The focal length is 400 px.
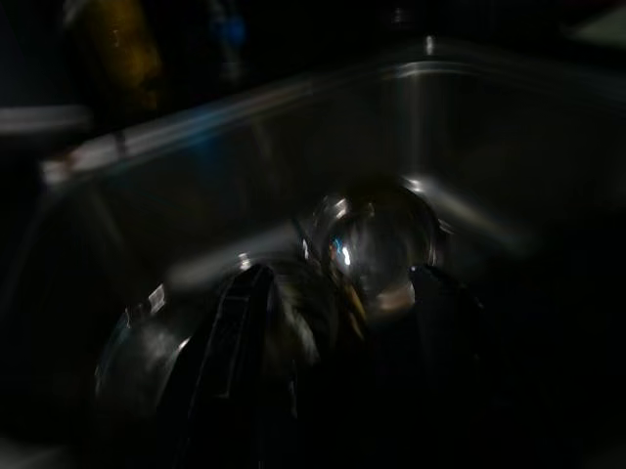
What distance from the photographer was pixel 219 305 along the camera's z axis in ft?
0.289

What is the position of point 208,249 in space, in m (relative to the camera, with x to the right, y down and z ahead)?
(-0.131, 0.021, 0.491)

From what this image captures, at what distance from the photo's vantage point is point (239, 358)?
74 mm

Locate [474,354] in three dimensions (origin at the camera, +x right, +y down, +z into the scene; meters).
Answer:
(0.030, 0.023, 0.075)

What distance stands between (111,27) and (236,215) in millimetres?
239

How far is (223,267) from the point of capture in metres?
0.492

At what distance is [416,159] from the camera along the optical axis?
1.765 ft

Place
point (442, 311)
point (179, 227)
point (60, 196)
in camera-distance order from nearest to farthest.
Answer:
point (442, 311), point (60, 196), point (179, 227)

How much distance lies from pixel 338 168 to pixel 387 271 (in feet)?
0.512

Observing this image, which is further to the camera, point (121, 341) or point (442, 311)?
point (121, 341)

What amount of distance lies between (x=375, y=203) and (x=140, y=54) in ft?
1.017

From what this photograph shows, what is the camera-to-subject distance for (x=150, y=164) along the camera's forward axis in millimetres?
422

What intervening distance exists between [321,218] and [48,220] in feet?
0.906

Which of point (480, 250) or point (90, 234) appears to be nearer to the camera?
point (90, 234)

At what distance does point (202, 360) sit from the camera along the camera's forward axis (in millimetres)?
74

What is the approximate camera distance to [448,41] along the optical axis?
1.609 ft

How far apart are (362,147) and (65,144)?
1.090 ft

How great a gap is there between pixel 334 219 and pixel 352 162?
9.3 centimetres

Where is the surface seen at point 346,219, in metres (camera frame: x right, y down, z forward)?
(0.035, -0.015, 0.455)

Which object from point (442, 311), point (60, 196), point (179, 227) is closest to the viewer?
point (442, 311)

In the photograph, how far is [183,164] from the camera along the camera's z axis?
17.10 inches

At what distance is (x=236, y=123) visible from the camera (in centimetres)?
43.9

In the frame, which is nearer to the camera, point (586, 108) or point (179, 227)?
point (586, 108)
